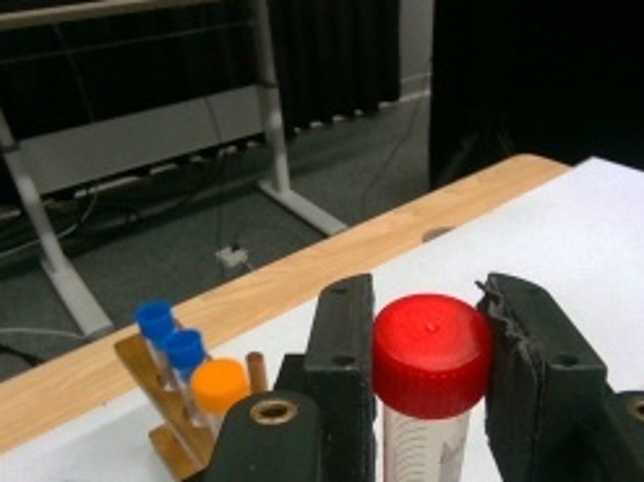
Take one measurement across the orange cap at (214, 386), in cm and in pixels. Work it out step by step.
Actual size ~ 2.0 cm
Edges: (194, 397), (243, 372)
Apparent size = sqrt((243 - 194)**2 + (397 - 372)**2) = 55 px
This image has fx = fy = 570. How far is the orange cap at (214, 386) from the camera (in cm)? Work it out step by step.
Distance = focal length * actual size / apparent size = 570 * 2.0 / 55 = 20.7 cm
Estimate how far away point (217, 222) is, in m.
1.87
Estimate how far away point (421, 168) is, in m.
2.19
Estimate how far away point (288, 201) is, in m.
1.91
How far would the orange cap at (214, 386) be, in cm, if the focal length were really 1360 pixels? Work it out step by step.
Distance = focal length * actual size / apparent size = 1360 * 2.0 / 55 = 49.5 cm
